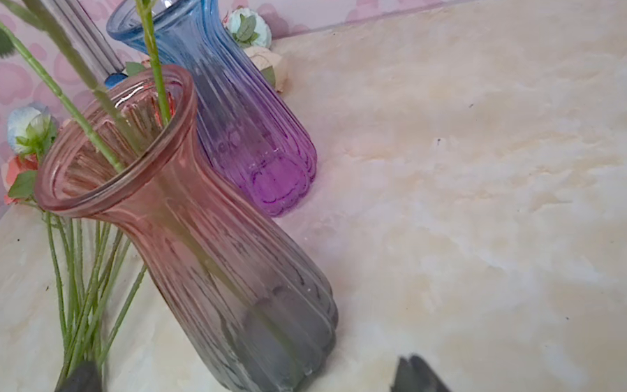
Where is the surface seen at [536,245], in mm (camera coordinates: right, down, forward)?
(149, 27, 357)

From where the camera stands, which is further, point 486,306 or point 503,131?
point 503,131

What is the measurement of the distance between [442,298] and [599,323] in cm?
8.8

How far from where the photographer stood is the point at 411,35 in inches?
22.13

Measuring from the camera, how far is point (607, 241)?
13.48 inches

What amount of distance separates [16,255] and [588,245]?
2.088ft

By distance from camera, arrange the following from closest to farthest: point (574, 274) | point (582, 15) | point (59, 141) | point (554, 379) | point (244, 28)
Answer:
1. point (59, 141)
2. point (554, 379)
3. point (574, 274)
4. point (582, 15)
5. point (244, 28)

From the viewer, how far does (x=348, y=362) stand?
35.4cm

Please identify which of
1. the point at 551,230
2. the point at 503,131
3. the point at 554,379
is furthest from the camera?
the point at 503,131

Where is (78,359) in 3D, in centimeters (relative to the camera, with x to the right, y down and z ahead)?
(-21.9, 13.9, 43.2)

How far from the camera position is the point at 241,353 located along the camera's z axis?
1.009 ft

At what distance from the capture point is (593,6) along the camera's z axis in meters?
0.47

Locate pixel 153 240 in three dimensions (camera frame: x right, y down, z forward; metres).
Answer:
(-0.088, 0.022, 0.250)

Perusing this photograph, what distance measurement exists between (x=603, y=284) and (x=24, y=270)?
1.967 feet

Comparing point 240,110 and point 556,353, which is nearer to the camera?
point 556,353

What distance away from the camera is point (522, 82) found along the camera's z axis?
45.1cm

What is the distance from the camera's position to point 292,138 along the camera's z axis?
447 millimetres

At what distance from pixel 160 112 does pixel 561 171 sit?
29.8cm

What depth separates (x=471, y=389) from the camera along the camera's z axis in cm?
31.8

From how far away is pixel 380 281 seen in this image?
383 millimetres

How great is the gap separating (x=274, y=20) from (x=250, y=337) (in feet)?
1.74

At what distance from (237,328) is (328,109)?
30.0 cm
